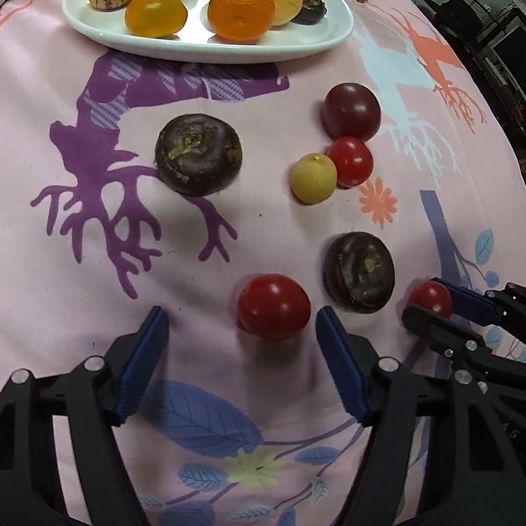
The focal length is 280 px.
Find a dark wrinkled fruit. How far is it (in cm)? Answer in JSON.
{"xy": [198, 149], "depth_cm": 12.1}
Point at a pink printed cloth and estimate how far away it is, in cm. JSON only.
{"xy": [36, 234], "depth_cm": 11.4}
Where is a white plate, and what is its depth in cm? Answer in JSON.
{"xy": [300, 36], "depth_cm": 18.3}
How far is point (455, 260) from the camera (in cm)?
17.1
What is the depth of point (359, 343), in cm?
8.7
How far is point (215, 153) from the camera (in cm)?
12.1
